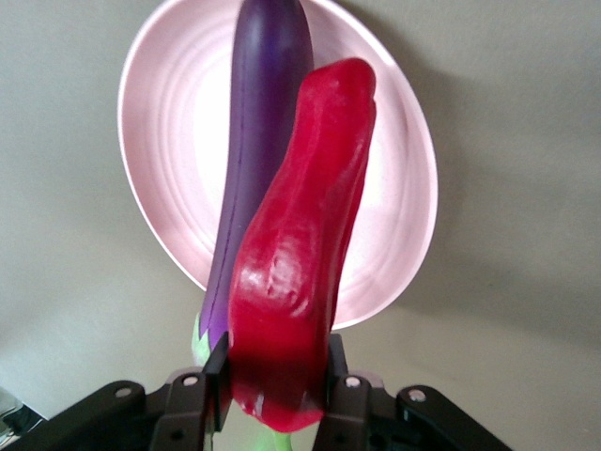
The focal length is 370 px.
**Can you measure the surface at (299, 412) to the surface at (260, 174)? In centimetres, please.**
9.5

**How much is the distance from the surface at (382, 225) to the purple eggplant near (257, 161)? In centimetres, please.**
7.5

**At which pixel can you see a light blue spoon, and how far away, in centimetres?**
Not in this picture

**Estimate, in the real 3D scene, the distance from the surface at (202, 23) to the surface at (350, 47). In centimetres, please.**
8.1

